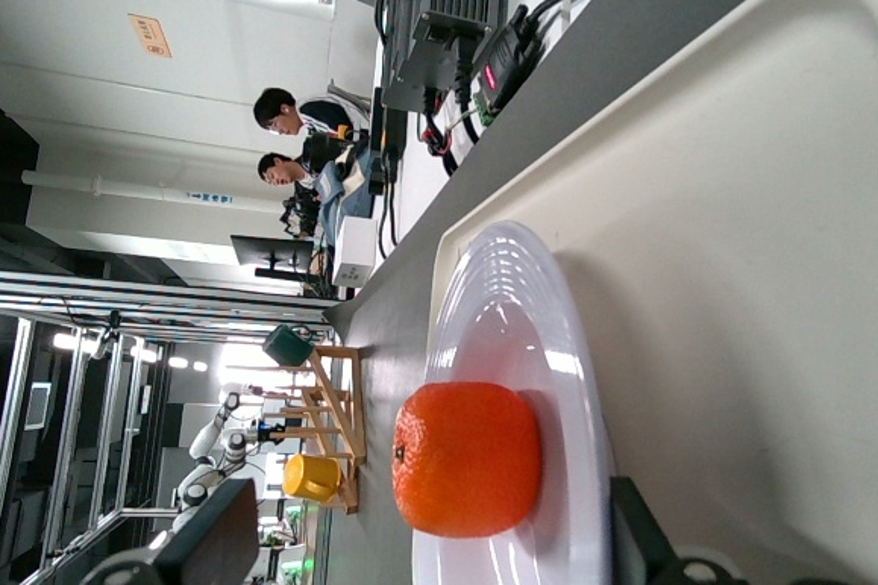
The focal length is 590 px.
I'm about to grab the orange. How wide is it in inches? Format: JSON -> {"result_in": 2.2}
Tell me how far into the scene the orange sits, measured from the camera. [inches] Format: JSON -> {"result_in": 8.5}
